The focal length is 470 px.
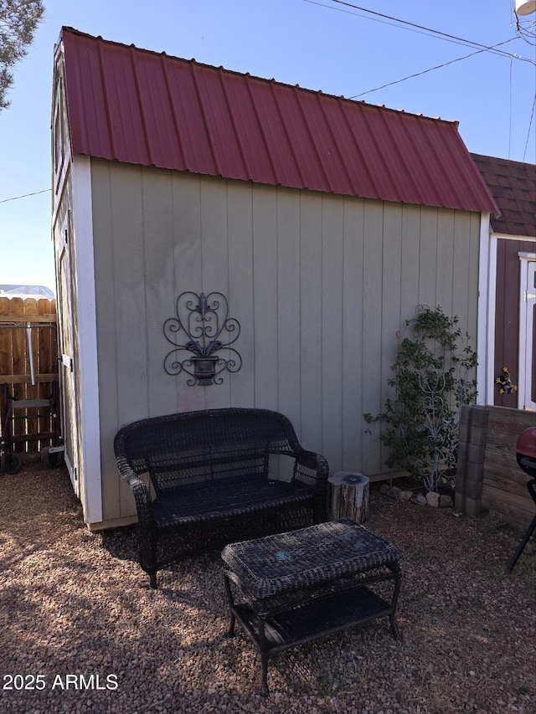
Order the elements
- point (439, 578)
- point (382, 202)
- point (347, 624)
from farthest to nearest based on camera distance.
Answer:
point (382, 202) > point (439, 578) > point (347, 624)

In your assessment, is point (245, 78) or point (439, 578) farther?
point (245, 78)

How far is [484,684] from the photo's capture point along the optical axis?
179 centimetres

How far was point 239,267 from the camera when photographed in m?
3.36

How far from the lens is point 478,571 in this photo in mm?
2633

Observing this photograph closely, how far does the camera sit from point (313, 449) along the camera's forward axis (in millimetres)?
3664

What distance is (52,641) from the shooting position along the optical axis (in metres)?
2.05

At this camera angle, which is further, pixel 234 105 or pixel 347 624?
pixel 234 105

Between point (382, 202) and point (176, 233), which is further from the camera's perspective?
point (382, 202)

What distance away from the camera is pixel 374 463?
393 centimetres

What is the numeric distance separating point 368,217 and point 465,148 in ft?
4.50

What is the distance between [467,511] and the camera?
11.1ft

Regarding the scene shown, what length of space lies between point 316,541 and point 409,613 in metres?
0.60

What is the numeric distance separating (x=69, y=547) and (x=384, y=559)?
202 cm

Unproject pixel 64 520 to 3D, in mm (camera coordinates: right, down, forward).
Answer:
(-1452, 1163, 3373)

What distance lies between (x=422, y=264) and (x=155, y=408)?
2.51 metres

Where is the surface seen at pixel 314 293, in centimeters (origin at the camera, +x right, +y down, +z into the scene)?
(35, -49, 361)

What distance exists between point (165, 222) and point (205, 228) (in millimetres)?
275

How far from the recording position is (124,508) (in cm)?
311

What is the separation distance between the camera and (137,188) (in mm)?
3035

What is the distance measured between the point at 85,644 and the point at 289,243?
271cm

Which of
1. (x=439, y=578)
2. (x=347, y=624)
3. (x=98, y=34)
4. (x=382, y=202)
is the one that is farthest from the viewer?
(x=382, y=202)

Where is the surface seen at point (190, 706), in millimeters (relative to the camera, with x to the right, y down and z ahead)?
(-276, 1245, 1686)
